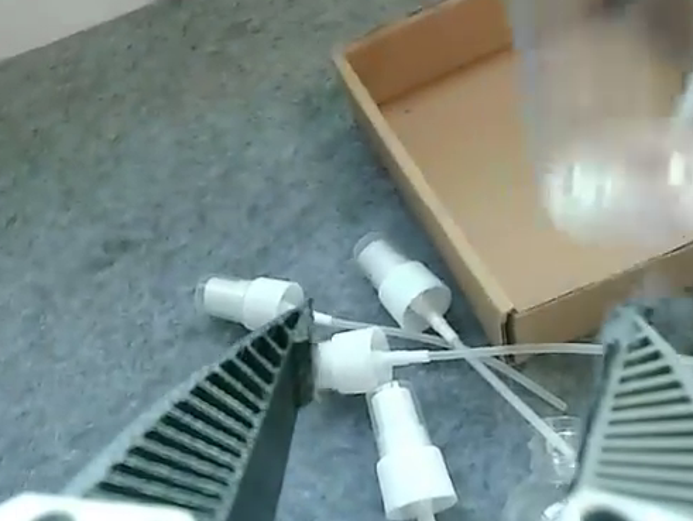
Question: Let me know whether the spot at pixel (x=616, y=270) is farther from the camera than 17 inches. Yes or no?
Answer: no

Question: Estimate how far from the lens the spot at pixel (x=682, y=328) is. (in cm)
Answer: 22.7 centimeters

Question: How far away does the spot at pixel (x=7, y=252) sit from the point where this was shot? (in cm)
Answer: 32.3 centimeters

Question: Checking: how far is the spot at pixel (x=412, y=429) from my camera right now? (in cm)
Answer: 21.5 centimeters

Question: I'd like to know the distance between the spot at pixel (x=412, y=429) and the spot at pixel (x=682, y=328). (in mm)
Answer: 101 millimeters

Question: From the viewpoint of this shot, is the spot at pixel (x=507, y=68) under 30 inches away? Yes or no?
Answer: yes

